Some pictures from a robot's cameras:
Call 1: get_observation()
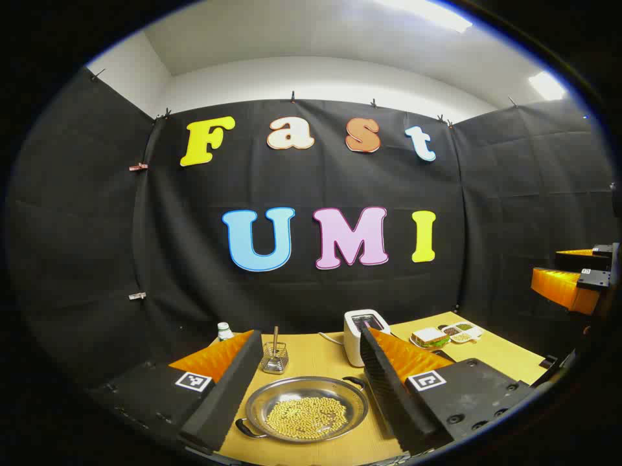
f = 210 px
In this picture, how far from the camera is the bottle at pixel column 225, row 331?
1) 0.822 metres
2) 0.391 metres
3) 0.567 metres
3) 0.567 metres
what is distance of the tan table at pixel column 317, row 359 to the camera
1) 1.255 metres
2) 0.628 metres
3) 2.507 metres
2) 0.628 metres
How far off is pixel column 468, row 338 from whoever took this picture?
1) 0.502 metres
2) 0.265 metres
1) 0.502 metres
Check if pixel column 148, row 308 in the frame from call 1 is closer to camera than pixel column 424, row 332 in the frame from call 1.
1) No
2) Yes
1) No
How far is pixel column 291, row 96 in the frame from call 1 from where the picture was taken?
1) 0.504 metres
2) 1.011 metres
2) 1.011 metres
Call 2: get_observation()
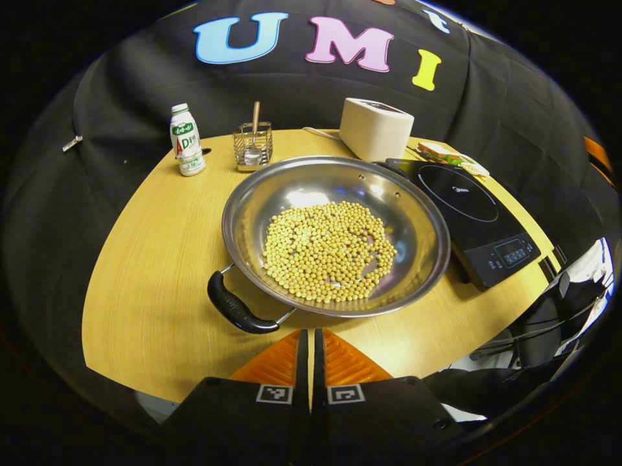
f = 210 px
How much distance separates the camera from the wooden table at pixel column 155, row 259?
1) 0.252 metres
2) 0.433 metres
1) 0.252 metres
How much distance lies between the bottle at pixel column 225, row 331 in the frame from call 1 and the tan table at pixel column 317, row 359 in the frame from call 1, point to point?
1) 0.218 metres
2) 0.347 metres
2) 0.347 metres
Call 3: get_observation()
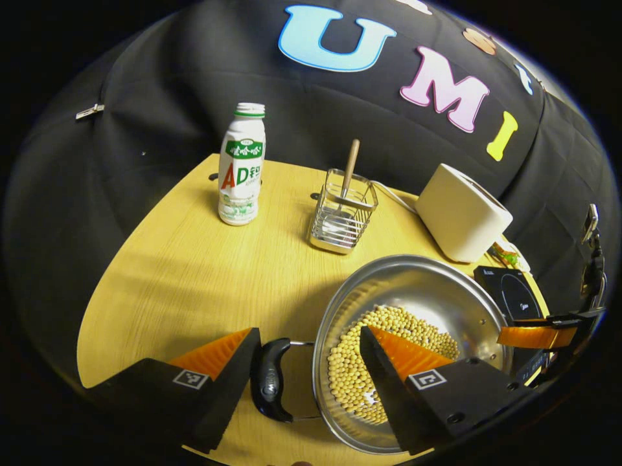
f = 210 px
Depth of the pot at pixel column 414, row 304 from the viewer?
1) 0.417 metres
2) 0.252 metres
2) 0.252 metres
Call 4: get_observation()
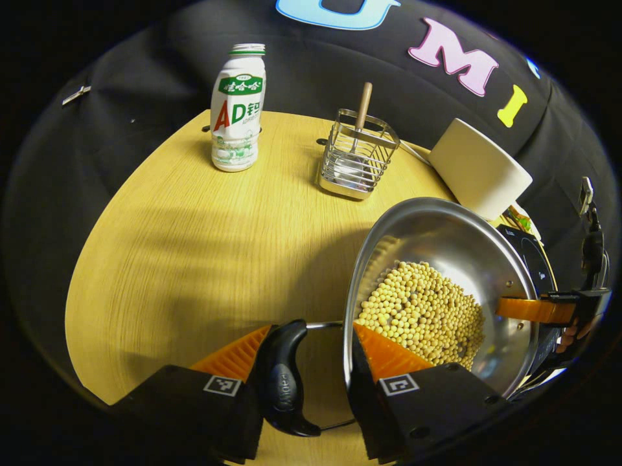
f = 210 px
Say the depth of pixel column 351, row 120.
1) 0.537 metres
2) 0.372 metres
1) 0.537 metres
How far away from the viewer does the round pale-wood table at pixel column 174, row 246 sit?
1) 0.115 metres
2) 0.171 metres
2) 0.171 metres
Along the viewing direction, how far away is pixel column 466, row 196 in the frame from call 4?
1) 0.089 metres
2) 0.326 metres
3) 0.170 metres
2) 0.326 metres
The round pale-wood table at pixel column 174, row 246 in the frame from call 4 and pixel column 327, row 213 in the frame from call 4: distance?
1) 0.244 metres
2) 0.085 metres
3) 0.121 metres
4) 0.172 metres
4) 0.172 metres
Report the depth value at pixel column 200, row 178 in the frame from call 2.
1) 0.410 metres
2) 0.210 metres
1) 0.410 metres
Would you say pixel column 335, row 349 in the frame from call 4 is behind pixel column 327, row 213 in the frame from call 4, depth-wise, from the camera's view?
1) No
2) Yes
1) No
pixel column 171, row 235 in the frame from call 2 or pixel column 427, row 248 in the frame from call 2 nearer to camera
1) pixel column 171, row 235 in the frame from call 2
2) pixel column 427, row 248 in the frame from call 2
2) pixel column 427, row 248 in the frame from call 2
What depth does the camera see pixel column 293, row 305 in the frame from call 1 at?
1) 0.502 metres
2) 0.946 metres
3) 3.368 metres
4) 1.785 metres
2) 0.946 metres
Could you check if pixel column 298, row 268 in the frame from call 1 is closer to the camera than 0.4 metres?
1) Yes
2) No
2) No
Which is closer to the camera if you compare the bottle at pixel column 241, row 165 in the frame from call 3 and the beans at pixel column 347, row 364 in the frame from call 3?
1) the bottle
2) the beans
2) the beans
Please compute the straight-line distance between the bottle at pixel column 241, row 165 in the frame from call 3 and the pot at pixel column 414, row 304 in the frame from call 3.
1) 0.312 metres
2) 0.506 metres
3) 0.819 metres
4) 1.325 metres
1) 0.312 metres
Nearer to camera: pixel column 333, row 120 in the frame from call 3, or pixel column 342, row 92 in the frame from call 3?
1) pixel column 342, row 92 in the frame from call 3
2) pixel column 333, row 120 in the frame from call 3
1) pixel column 342, row 92 in the frame from call 3
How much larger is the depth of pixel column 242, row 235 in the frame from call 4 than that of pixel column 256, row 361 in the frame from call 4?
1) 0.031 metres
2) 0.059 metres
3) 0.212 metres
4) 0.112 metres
4) 0.112 metres
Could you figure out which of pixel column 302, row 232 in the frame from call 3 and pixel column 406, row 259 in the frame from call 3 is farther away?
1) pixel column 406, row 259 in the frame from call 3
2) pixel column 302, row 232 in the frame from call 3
2) pixel column 302, row 232 in the frame from call 3
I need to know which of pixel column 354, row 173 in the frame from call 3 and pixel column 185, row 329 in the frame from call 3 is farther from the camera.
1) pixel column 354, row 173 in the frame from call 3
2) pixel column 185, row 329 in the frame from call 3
1) pixel column 354, row 173 in the frame from call 3
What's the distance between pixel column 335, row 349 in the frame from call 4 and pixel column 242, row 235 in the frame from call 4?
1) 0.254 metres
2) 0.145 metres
2) 0.145 metres
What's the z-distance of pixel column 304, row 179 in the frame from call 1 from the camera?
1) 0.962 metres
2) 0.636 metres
1) 0.962 metres
